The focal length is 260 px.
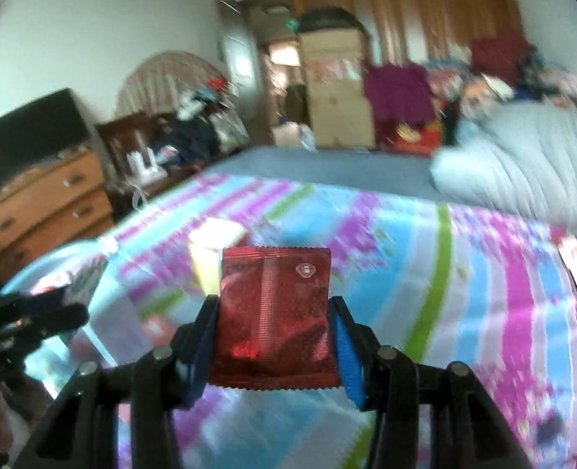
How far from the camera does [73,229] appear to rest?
40.21 inches

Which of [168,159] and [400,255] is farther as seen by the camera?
[168,159]

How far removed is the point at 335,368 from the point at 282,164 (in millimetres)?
1143

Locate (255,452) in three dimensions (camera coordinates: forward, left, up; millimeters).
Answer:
(233, 35, -270)

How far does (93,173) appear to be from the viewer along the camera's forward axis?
1.034 metres

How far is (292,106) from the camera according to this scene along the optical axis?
156.16 inches

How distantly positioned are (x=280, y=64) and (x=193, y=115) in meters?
2.376

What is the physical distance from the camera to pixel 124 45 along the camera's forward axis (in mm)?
1349

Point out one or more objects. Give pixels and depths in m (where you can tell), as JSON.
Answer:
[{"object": "wooden dresser", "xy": [44, 214]}, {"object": "red foil snack packet", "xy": [275, 315], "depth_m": 0.106}]

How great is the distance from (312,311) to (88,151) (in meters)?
1.496

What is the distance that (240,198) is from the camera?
2.896 ft

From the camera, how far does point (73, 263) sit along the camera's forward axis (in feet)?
1.464

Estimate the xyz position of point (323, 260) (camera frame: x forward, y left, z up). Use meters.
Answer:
(0.120, -0.016, -0.012)

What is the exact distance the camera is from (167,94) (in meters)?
1.863

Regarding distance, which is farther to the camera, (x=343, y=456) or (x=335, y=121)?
(x=335, y=121)

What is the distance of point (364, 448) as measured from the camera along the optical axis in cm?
22.6

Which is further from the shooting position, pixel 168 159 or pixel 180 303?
pixel 168 159

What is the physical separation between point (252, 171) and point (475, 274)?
94.5cm
